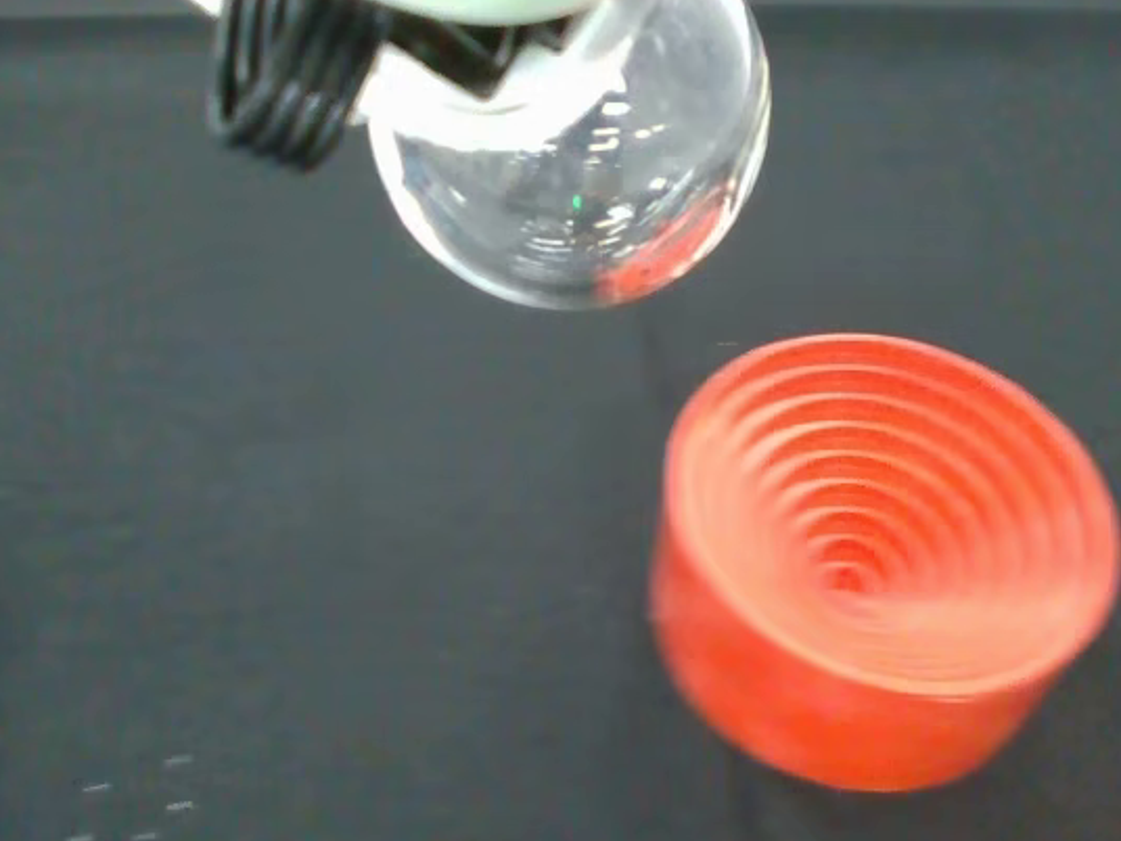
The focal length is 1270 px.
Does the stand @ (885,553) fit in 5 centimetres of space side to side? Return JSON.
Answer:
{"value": false}
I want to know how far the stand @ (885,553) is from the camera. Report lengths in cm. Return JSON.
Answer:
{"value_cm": 31.4}
